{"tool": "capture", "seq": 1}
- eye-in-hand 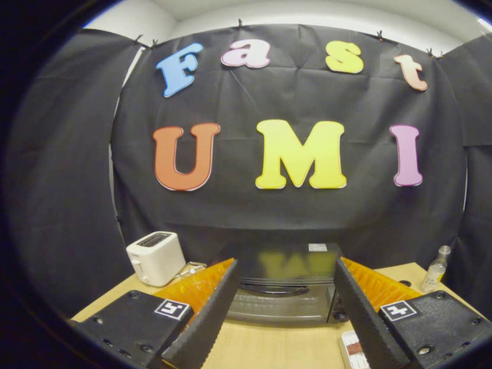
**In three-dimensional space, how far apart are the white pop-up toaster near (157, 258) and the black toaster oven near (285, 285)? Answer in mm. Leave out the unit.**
429

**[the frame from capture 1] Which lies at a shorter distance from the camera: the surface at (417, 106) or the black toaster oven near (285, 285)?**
black toaster oven near (285, 285)

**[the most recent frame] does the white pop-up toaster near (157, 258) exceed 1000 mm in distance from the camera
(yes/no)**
No

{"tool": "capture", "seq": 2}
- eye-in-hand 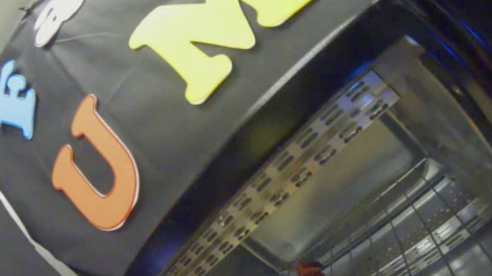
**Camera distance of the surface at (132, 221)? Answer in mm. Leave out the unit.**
584

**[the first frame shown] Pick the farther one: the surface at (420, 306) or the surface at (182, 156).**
surface at (182, 156)

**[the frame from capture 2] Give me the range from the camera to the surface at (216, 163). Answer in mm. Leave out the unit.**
89

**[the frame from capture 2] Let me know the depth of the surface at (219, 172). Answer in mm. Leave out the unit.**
91

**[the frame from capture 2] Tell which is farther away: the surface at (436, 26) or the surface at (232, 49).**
surface at (232, 49)

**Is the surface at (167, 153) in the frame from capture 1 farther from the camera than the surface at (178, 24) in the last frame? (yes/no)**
Yes

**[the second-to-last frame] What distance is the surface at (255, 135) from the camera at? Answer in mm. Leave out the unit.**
717

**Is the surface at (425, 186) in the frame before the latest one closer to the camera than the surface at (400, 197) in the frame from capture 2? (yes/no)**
No

